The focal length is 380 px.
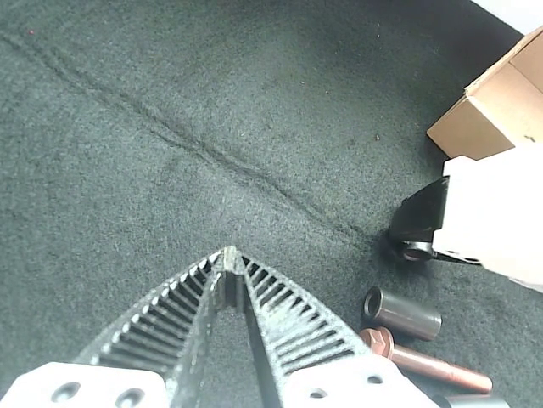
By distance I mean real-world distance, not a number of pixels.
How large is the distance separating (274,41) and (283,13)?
0.04 meters

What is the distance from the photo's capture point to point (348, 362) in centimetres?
8.2

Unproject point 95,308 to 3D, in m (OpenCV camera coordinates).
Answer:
(-0.103, 0.063, 0.225)

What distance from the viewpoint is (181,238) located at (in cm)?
25.3

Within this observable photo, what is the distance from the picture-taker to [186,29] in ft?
1.07

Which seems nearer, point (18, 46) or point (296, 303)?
point (296, 303)

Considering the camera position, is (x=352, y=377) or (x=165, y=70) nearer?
(x=352, y=377)

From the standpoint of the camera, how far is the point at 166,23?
1.063 ft

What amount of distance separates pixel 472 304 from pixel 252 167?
195 millimetres

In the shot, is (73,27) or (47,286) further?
(73,27)

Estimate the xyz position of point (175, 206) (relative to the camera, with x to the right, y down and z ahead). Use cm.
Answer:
(-6.5, 0.4, 26.1)

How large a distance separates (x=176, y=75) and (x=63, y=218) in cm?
13.7

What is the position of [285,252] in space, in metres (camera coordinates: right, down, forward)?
(0.010, 0.036, 0.263)

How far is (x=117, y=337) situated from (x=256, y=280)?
1.68 inches

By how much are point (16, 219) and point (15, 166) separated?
37mm

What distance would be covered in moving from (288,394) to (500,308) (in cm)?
28.2

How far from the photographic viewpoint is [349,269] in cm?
27.0

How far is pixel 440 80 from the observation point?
38.6 cm

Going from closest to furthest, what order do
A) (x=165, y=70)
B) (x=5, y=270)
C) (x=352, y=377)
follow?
(x=352, y=377), (x=5, y=270), (x=165, y=70)

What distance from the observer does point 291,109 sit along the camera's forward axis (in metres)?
0.32

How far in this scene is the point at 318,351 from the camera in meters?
0.09

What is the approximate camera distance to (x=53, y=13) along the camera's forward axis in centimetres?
30.2

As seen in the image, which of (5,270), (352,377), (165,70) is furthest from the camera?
(165,70)
